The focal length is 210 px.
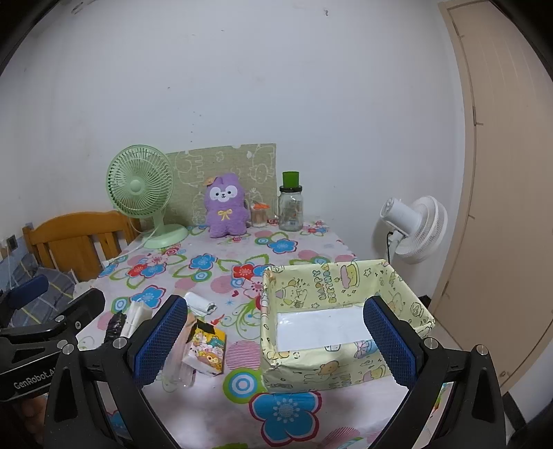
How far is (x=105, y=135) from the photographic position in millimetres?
575

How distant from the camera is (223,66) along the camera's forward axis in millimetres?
560

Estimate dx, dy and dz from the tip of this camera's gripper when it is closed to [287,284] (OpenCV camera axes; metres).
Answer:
(0.018, 0.034, 0.182)

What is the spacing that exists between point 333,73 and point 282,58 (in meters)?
0.196

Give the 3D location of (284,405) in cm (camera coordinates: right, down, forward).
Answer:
(1.2, 20.1, 19.5)

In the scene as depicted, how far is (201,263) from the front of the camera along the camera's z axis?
0.513 meters

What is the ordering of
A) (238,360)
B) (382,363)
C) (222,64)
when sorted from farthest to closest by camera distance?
1. (222,64)
2. (238,360)
3. (382,363)

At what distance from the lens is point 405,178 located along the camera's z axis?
803 mm

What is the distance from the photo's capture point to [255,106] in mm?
644

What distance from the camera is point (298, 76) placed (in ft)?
1.992

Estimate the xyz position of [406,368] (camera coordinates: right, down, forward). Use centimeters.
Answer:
(5.1, 5.1, 5.9)

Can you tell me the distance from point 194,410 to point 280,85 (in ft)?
2.871

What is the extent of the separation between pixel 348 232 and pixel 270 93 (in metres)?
0.641

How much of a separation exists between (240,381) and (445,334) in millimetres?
1412

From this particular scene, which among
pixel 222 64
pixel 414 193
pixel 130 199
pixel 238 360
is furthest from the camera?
pixel 414 193

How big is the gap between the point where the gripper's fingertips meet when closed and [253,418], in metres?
0.182

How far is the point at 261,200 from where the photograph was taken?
783mm

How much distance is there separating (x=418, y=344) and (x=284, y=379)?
161mm

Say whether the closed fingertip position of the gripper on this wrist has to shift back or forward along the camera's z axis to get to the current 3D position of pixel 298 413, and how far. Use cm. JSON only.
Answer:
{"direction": "forward", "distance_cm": 5.4}

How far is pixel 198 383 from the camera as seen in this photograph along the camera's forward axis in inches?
8.70

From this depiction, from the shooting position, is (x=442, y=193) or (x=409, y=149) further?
(x=442, y=193)

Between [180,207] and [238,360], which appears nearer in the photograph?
[238,360]

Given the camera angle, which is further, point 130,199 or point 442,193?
point 442,193

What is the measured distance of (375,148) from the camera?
2.432 feet

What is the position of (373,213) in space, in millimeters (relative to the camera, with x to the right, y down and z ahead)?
(426, -102, 853)

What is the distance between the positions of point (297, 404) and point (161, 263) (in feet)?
1.576

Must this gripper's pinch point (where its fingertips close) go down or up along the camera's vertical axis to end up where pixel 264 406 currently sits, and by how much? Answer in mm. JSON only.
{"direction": "down", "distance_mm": 166}
